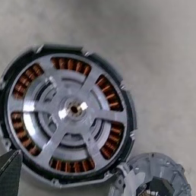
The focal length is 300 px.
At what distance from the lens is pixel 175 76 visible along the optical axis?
25.5 cm

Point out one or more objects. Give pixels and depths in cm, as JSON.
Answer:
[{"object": "motor housing", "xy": [7, 135], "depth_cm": 17.2}]

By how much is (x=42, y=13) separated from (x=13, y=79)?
69 millimetres

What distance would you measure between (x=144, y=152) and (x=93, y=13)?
0.115 meters

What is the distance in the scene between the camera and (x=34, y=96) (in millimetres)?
184

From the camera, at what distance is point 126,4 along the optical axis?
26.0cm

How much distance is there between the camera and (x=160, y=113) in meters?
0.234

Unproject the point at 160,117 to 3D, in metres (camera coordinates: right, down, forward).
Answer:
(0.048, 0.015, 0.232)

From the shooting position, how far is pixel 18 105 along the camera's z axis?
0.178m

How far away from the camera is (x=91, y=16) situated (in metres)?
0.240

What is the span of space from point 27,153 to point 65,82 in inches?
2.05

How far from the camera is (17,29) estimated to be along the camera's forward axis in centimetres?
21.4

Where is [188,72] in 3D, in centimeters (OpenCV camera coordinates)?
(7.8, -2.1, 26.4)

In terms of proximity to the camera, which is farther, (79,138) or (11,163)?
(79,138)

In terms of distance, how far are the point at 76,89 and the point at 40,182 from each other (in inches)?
2.46

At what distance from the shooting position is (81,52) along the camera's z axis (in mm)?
206

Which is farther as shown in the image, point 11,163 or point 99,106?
point 99,106

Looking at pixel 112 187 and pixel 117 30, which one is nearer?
pixel 112 187
